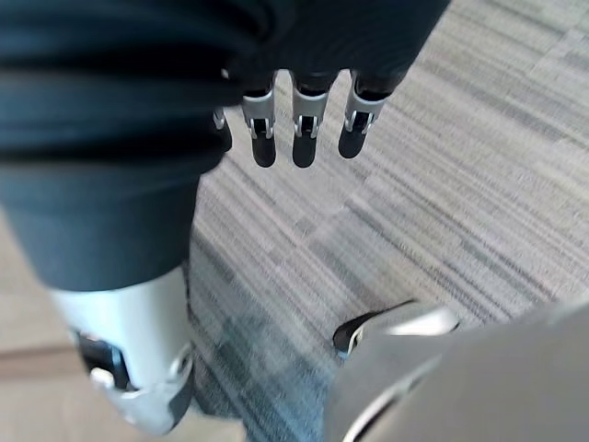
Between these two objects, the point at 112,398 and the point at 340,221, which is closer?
the point at 112,398

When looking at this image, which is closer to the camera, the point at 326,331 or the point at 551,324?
the point at 551,324

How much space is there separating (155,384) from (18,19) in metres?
0.08

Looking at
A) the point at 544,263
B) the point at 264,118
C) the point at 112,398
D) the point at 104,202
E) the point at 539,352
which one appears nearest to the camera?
the point at 104,202

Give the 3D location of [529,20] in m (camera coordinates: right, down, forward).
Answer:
(0.533, -0.464, 0.592)

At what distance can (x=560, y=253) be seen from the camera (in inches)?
18.62

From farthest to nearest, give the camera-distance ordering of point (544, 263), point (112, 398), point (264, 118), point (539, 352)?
point (544, 263) → point (264, 118) → point (539, 352) → point (112, 398)

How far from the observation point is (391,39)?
2.64 inches

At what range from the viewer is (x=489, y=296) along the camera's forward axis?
1.587ft

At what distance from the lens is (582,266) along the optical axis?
1.509 feet

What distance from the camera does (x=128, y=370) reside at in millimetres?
71

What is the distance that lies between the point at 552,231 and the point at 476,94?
312mm

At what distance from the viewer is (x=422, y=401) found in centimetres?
13.6

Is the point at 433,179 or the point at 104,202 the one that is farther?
the point at 433,179

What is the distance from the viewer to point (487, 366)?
0.406 ft

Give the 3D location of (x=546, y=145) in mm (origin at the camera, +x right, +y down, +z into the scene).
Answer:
(491, -165, 520)

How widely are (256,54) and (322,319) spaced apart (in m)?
0.52

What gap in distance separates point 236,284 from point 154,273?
0.55 meters

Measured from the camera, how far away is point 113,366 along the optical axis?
7.0cm

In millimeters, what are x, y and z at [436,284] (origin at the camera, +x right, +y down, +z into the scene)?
(274, 95, 508)

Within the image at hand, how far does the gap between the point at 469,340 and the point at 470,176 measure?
50.0 cm

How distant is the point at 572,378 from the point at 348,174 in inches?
21.52

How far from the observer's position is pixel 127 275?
61mm
